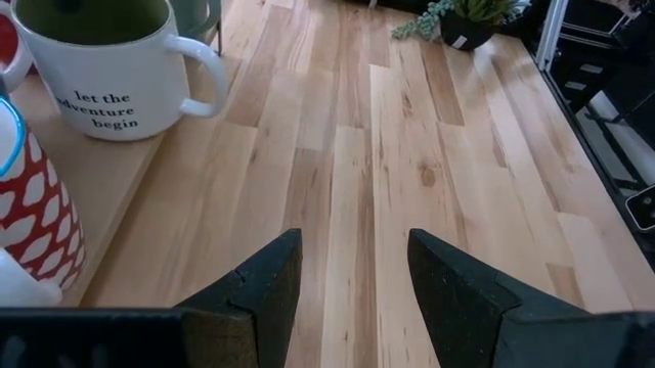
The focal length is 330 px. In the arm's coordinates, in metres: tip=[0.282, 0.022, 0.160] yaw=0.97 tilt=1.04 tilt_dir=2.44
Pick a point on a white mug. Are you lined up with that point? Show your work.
White mug: at (107, 56)
Going straight down, the gripper lands at: (304, 360)
Gap right in the picture ≈ -0.151 m
Gap up in the picture ≈ 0.146 m
Picture right, in the arm's axes = (cos(yaw), sin(yaw)) = (cos(0.97), sin(0.97)) = (0.565, 0.825)
Picture up, in the arm's axes = (-sin(yaw), cos(yaw)) = (-0.825, 0.565)
Move = gap right × picture right + gap up × picture up = -0.151 × (0.565, 0.825) + 0.146 × (-0.825, 0.565) = (-0.206, -0.042) m
Target = tip + move = (0.282, 0.022) + (-0.206, -0.042) = (0.076, -0.020) m
Length of the move = √((-0.206)² + (-0.042)²) = 0.210 m
Lined up (within 0.02 m)? 0.210 ≥ 0.02, so no
